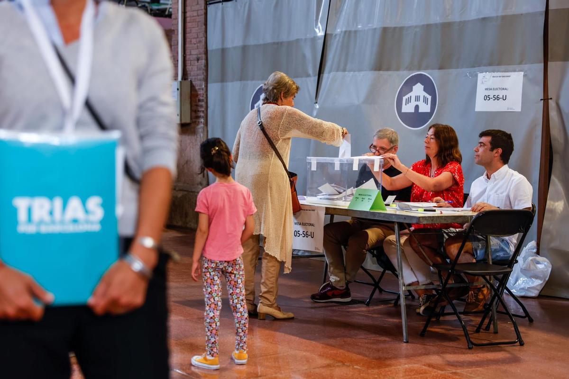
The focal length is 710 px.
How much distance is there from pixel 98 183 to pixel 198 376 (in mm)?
2948

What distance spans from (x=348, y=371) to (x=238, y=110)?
6.35 metres

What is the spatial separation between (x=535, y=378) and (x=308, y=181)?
2773mm

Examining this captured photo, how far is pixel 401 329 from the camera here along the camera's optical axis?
5.27 metres

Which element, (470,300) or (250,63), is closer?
(470,300)

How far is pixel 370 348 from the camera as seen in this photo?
185 inches

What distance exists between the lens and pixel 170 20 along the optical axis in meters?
15.5

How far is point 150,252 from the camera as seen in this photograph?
135cm

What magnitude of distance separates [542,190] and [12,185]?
624 cm

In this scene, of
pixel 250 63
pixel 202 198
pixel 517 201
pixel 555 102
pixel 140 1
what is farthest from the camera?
pixel 140 1

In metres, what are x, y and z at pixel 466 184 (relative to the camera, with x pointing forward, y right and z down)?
(7.23, 1.87, -0.05)

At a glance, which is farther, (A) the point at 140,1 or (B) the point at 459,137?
(A) the point at 140,1

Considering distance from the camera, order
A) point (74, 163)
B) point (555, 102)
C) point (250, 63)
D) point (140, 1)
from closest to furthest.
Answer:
1. point (74, 163)
2. point (555, 102)
3. point (250, 63)
4. point (140, 1)

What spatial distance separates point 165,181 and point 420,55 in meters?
6.68

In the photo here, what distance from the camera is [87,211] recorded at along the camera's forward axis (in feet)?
4.25

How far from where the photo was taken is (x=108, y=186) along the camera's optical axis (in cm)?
131

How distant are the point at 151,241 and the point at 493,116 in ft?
20.2

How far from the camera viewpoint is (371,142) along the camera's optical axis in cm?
808

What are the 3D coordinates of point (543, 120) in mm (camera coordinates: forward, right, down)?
(6695, 2451, -658)

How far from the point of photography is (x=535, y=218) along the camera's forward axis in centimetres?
679

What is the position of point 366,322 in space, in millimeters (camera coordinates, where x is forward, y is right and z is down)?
(5457, 632, 1027)

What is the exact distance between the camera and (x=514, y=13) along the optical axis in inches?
270
